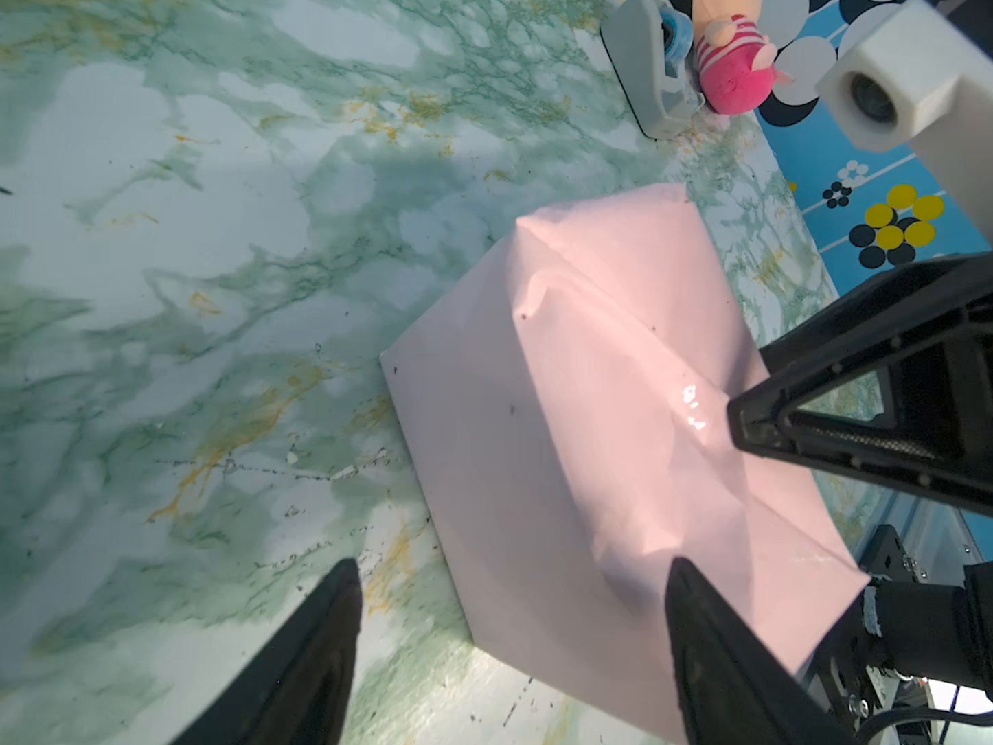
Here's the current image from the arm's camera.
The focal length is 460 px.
Aiming the tool tip at the pink paper at x=567, y=376 without moving forward requires 15 millimeters right and 24 millimeters up.
Looking down the gripper's axis, the fingertips are behind the pink paper at x=567, y=376 by 35 millimeters.
